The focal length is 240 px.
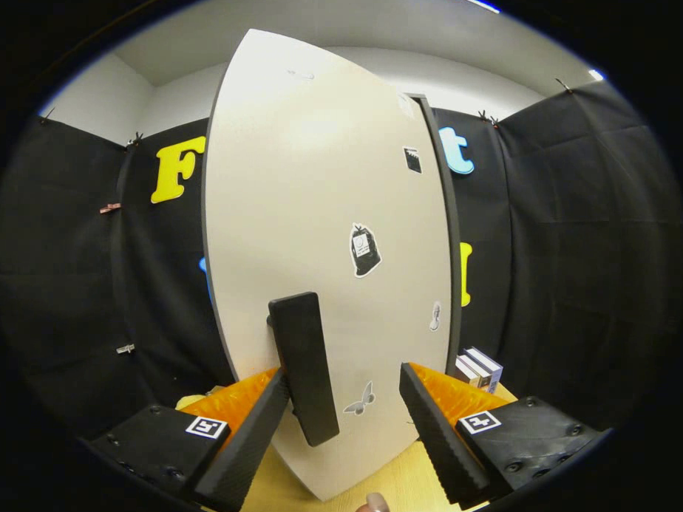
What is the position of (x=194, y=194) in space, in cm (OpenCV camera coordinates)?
(-54.6, -26.9, 76.0)

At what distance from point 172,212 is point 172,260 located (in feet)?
0.693

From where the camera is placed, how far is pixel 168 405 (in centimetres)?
64.9

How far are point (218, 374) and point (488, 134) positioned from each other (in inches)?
68.13

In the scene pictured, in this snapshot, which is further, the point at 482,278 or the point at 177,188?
the point at 482,278

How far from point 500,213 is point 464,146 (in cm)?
37.8

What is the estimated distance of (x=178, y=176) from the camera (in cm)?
75.1

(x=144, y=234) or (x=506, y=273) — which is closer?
(x=144, y=234)

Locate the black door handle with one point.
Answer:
[304, 369]

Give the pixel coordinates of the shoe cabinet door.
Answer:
(323, 212)

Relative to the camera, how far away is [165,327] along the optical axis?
72.5 cm

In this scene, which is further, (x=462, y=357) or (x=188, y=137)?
(x=188, y=137)

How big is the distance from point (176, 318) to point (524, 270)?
4.791ft

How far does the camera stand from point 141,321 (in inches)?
27.69

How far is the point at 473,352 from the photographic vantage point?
563 mm

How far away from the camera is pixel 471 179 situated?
35.05 inches

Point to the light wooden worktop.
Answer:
(397, 485)

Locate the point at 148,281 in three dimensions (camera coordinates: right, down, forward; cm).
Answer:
(-75.5, 10.4, 72.4)

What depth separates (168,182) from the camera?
29.41 inches

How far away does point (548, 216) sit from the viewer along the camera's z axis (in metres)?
0.706
